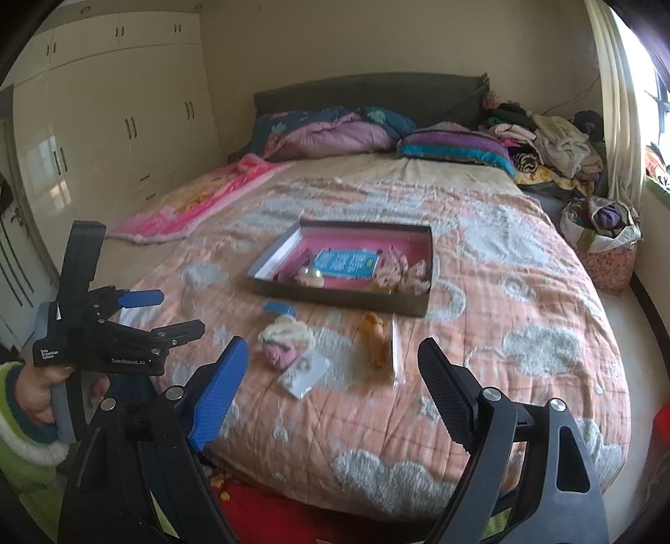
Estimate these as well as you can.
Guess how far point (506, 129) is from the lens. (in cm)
118 cm.
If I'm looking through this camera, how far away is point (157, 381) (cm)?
33 cm.
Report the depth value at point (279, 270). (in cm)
50 cm.
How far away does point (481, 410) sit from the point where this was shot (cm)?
7 cm.
